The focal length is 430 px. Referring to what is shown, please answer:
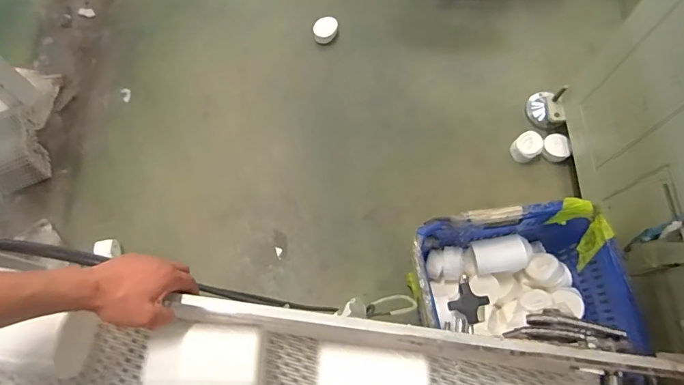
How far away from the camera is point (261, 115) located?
1.674 m

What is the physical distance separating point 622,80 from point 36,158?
1.907 meters

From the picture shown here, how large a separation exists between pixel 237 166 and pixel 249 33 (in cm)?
60.3

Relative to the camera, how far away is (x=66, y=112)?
5.281ft

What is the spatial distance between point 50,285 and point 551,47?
1.800 m

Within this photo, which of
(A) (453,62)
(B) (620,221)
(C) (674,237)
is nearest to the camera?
(C) (674,237)

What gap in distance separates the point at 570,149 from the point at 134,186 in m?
1.528

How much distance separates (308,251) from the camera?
4.685 ft

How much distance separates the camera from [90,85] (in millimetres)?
1663

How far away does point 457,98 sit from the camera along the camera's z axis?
1.605 metres

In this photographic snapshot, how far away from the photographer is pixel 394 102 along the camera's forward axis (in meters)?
1.651

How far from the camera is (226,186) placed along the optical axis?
1.548 meters

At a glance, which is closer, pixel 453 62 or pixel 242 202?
pixel 242 202

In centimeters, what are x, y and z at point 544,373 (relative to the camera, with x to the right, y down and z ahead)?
(27.2, 24.3, 57.8)

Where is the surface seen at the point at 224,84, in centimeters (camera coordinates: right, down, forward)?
(-46.7, -42.9, 170.9)

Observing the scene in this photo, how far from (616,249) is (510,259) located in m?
0.243

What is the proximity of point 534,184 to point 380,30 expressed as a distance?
884mm

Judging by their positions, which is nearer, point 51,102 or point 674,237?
point 674,237

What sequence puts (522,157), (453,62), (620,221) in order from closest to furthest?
(620,221) → (522,157) → (453,62)

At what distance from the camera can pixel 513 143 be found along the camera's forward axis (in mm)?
1523

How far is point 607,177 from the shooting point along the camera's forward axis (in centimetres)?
128.4

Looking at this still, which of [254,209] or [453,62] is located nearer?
[254,209]

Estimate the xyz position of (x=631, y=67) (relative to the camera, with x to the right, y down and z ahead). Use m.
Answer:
(0.806, -0.347, 1.201)
